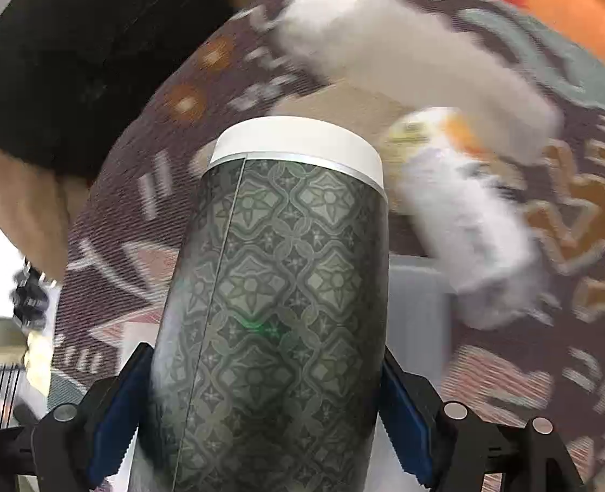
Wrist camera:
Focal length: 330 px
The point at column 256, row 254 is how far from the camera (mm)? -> about 81 mm
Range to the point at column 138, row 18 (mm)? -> about 265 mm
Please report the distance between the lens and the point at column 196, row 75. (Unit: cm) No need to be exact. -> about 26 cm
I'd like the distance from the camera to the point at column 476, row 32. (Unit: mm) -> about 253 mm
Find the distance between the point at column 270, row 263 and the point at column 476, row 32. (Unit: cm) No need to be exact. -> about 34 cm
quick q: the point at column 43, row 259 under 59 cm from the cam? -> yes
